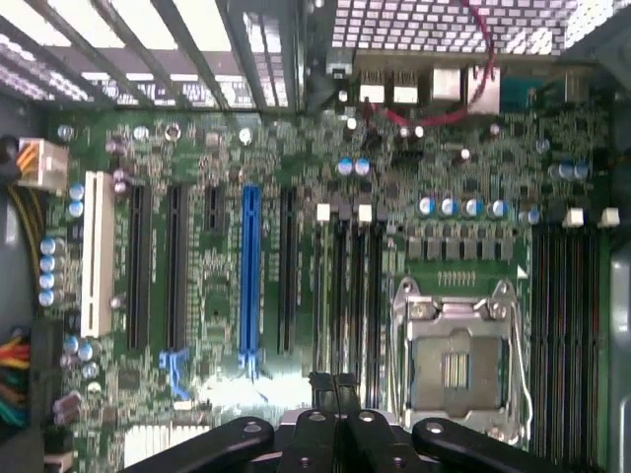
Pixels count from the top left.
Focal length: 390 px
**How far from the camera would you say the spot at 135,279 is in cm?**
21.2 cm

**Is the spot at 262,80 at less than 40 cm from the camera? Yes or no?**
yes

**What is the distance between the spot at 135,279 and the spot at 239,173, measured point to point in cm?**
8.1 cm

